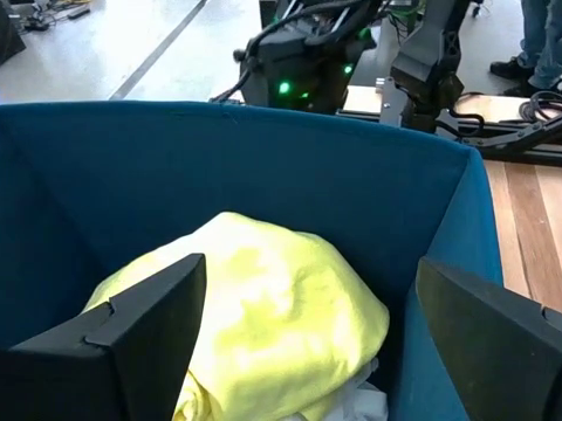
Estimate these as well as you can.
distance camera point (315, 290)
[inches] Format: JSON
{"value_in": 12.6}

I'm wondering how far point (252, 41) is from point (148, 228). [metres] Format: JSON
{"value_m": 0.214}

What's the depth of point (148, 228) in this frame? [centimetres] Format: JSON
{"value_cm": 38.8}

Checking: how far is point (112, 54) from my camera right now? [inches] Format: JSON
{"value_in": 107.1}

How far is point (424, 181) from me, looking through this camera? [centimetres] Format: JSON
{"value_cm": 26.7}

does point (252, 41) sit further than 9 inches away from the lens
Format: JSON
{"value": true}

